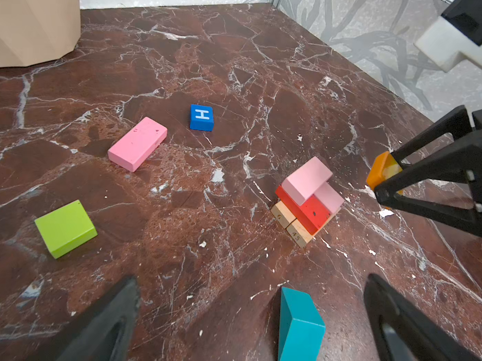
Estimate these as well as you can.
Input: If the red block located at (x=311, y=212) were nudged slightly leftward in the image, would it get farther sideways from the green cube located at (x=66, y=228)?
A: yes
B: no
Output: B
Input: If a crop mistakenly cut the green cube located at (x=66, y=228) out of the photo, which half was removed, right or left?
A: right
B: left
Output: B
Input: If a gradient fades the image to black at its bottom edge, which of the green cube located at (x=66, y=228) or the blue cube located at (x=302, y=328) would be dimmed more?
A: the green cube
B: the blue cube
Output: B
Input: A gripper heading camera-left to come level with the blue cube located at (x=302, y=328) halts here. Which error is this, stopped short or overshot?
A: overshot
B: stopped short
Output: A
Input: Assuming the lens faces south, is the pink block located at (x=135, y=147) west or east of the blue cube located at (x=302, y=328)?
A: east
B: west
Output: A
